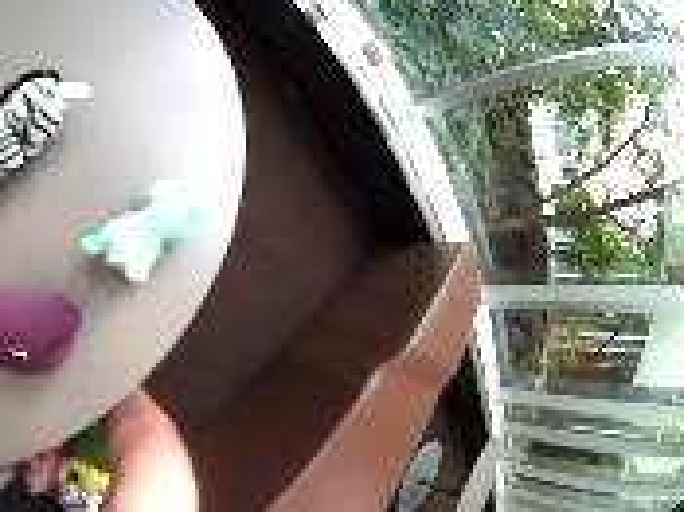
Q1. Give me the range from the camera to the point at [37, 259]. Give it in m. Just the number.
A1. 0.223

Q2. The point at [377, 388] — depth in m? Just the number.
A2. 0.685

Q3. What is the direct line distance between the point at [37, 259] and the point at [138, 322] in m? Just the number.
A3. 0.152

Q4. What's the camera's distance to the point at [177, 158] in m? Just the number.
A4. 0.362

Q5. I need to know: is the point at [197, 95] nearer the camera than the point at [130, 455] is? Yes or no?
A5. no

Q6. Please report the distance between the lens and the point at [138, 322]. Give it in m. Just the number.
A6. 0.306

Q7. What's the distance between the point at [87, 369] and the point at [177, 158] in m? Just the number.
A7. 0.312

